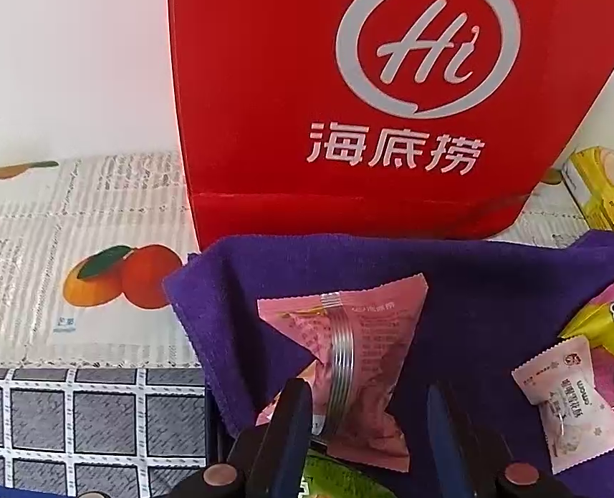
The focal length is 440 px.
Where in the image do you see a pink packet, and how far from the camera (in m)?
(356, 327), 0.191 m

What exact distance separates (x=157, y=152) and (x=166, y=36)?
0.10 metres

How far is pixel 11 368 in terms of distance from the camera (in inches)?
8.39

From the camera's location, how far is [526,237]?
0.33 meters

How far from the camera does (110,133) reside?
32.4 cm

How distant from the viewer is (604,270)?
27.2 cm

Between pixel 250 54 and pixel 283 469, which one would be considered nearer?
pixel 283 469

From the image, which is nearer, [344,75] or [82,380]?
[344,75]

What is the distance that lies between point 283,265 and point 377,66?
11.9 cm

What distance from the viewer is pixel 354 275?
0.25m

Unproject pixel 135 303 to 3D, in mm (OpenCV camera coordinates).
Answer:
(-107, 32, 257)

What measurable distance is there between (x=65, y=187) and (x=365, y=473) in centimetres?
29.5

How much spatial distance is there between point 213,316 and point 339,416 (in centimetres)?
7.9

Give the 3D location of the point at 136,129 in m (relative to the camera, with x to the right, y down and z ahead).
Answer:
(-0.138, -0.096, 0.326)

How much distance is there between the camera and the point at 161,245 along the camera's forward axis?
28.7 cm

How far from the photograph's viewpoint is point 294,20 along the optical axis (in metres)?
0.16

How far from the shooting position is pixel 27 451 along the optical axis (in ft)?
0.62

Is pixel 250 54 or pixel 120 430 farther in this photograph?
pixel 120 430
